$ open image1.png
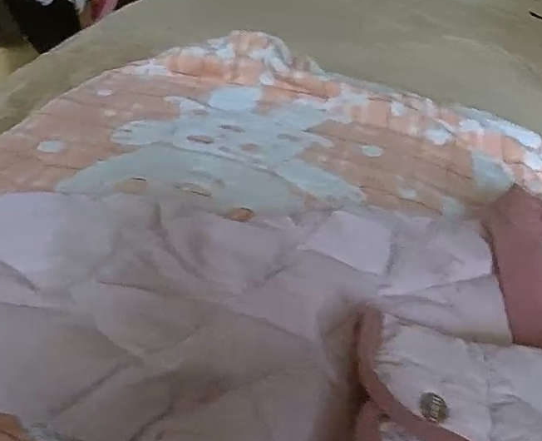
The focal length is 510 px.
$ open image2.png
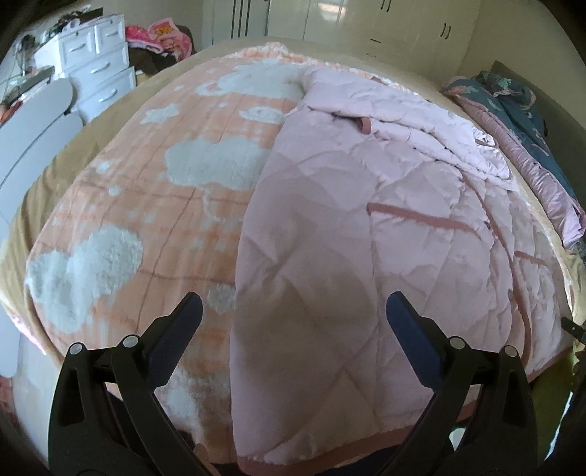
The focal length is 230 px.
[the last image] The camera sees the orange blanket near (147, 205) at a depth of 7.2 inches.
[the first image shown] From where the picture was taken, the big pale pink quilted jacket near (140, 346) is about 9.7 inches away.
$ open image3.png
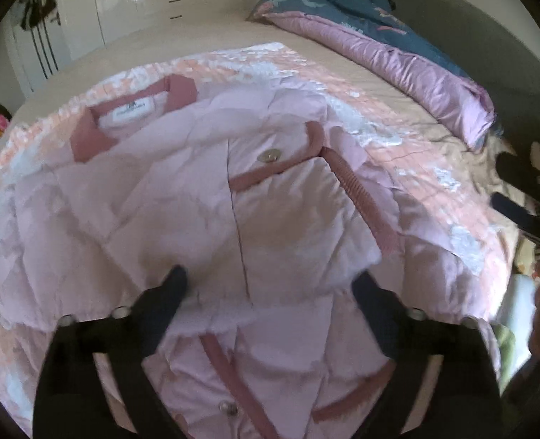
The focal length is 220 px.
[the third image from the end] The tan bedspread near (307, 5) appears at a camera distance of 40.6 inches.
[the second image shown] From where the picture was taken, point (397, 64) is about 75.7 inches away.
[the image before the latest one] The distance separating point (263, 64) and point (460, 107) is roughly 47.2 inches.
